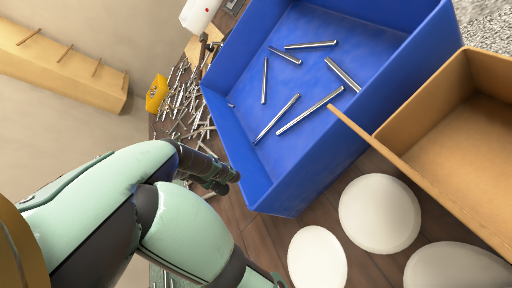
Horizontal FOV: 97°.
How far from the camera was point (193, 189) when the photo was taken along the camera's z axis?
940mm

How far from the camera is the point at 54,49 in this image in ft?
6.13

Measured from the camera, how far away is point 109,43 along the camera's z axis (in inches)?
83.09

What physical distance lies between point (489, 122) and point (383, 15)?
0.922 ft

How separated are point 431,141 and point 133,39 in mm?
2501

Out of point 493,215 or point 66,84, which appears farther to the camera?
point 66,84

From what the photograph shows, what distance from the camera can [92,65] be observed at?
204.7 centimetres

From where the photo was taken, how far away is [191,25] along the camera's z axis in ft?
4.84

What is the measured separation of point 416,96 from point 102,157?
0.36 m

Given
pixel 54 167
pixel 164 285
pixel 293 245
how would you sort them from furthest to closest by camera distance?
pixel 54 167
pixel 164 285
pixel 293 245

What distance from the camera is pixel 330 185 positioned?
1.596 ft

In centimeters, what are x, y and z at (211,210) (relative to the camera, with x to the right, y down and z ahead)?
(-1.6, 2.4, 8.3)

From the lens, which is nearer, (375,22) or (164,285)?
(375,22)

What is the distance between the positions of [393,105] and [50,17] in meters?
2.61

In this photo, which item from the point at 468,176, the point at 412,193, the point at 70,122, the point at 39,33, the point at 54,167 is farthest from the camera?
the point at 39,33

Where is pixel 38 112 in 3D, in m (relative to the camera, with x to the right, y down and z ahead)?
(-1.452, -0.210, 1.518)

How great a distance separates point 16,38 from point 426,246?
8.503 feet

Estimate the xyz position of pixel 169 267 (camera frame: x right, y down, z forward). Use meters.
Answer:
(-0.028, 0.040, 0.073)

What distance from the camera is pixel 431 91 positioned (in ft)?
1.03

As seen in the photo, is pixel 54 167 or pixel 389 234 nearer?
pixel 389 234

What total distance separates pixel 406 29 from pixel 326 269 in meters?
0.49

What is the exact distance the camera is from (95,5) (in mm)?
1918

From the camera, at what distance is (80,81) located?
1.76 meters
